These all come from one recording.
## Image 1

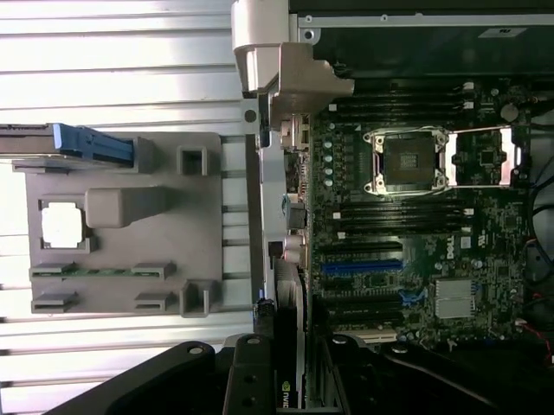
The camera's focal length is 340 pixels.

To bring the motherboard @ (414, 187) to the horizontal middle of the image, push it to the left.
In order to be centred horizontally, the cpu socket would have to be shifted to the left.
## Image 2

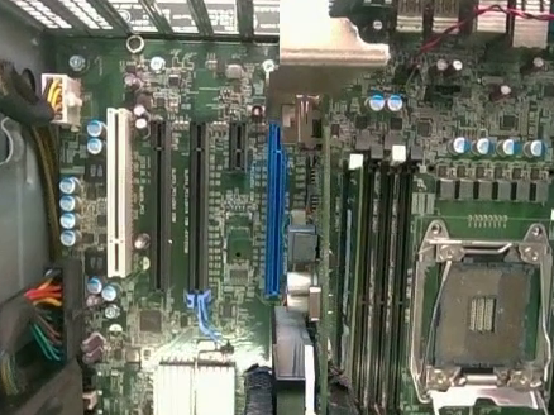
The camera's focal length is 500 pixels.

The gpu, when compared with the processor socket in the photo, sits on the left.
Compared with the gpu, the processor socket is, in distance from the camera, farther.
